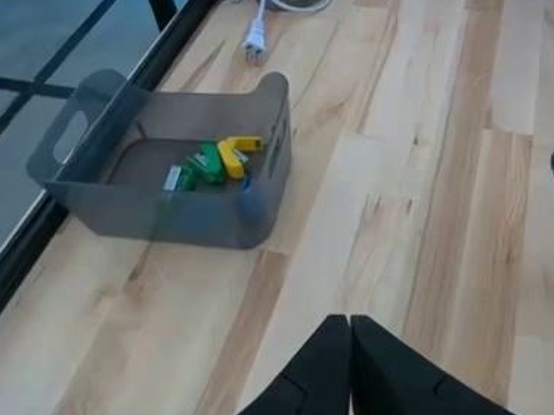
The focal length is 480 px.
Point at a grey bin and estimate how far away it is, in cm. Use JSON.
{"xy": [146, 126], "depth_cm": 48.7}
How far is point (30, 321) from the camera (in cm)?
39.4
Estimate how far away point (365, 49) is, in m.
0.54
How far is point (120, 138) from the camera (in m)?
0.48
